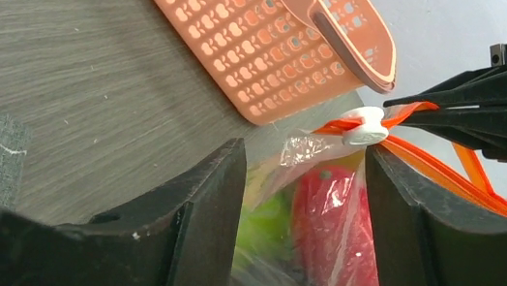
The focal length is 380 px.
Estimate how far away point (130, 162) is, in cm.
30.8
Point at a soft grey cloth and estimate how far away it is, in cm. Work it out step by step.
Position in the image: (14, 132)
Edge pixels: (15, 119), (15, 204)
Apparent span = 204 - 119 = 85 px
Actual span ≈ 5.0 cm
Distance from the camera = focal length × actual span / apparent span = 380 × 5.0 / 85 = 22.4 cm
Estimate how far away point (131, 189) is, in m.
0.298
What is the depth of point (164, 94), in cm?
37.2
